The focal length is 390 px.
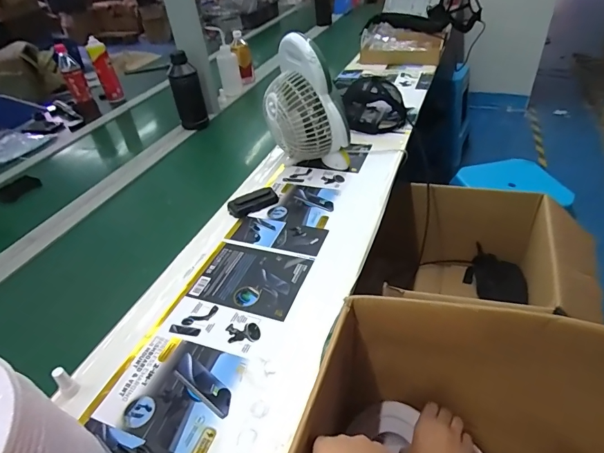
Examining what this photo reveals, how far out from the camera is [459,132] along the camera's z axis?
2.055 m

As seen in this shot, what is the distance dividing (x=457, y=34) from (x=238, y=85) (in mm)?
1115

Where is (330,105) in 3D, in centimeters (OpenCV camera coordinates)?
(6.0, -25.2, 81.1)

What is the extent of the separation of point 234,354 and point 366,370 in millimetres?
228

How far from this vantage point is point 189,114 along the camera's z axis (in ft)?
3.761

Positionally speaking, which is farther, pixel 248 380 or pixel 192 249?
pixel 192 249

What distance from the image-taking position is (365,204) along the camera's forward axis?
798 mm

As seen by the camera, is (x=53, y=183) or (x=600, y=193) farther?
(x=600, y=193)

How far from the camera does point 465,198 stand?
1.026 m

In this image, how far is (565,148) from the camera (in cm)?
234.0

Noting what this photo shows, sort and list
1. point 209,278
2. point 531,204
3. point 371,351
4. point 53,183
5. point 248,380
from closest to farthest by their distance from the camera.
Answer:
1. point 248,380
2. point 371,351
3. point 209,278
4. point 531,204
5. point 53,183

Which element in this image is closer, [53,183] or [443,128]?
[53,183]

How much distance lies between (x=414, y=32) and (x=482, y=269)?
1.036 meters

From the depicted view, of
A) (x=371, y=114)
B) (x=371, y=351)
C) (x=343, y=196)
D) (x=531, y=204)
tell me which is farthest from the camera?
(x=371, y=114)

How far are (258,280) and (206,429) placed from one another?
0.252 metres

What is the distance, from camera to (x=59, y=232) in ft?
2.938

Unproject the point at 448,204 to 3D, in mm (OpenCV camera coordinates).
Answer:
(396, -59, 1050)

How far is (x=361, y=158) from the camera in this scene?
946 mm

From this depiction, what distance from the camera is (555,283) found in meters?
0.758

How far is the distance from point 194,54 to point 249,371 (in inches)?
37.08

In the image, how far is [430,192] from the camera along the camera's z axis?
1.023 m

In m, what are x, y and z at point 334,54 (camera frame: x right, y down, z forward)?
(0.168, -0.903, 2.040)

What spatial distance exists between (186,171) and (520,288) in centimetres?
93.0
